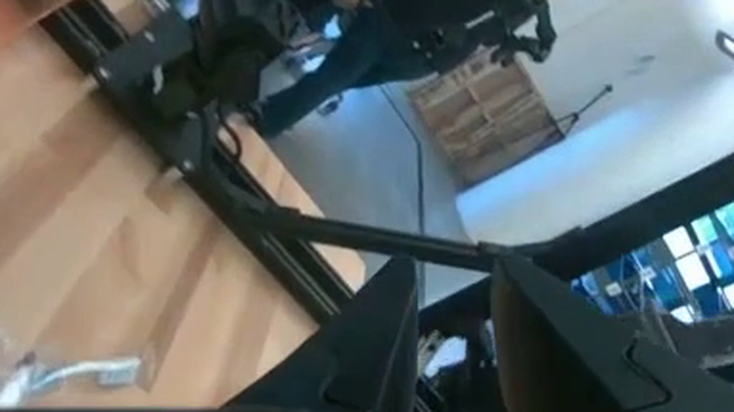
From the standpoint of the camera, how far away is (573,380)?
2.67 inches

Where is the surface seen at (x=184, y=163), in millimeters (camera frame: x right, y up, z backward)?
(-168, 40, -587)

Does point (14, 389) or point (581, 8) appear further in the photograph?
point (581, 8)

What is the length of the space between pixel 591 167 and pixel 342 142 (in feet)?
6.959

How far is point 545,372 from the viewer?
7.7cm

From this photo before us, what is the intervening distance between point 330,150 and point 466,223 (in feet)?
5.966

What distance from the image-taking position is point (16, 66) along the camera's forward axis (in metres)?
0.494

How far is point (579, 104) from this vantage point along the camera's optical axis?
4.737 m

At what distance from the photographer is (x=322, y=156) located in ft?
10.767

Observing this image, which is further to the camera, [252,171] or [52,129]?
[252,171]

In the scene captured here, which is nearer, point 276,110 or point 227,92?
point 227,92

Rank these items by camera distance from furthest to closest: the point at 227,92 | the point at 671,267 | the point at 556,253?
the point at 671,267
the point at 556,253
the point at 227,92

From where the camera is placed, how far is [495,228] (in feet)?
15.624

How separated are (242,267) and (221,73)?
193 millimetres

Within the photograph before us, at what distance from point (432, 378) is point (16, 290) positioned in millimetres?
545

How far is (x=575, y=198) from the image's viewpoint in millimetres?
4617

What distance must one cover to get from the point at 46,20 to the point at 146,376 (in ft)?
1.031

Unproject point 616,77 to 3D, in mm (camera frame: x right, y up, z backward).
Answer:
(1932, 995, -4649)

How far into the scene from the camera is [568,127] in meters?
4.811

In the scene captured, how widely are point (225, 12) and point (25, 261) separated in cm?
24.7

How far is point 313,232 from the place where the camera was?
64.8cm

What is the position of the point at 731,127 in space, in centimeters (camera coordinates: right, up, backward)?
(263.9, 56.8, -429.6)

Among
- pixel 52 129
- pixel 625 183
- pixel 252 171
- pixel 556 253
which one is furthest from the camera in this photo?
pixel 625 183
